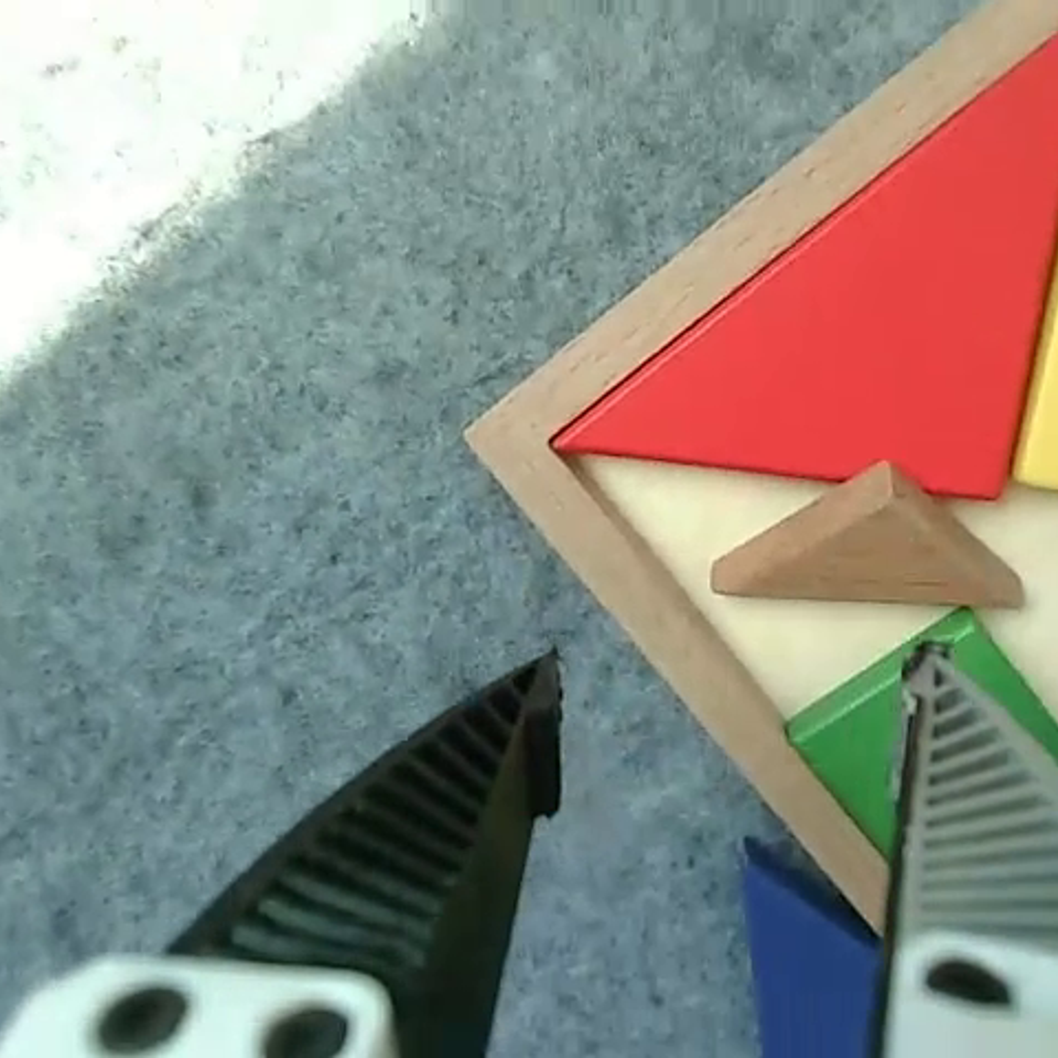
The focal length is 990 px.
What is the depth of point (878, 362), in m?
0.14
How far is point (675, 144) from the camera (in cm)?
14.9
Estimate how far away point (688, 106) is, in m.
0.15
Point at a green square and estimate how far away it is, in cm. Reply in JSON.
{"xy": [843, 732], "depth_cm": 16.1}
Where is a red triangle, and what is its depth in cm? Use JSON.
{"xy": [880, 342], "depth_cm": 14.3}
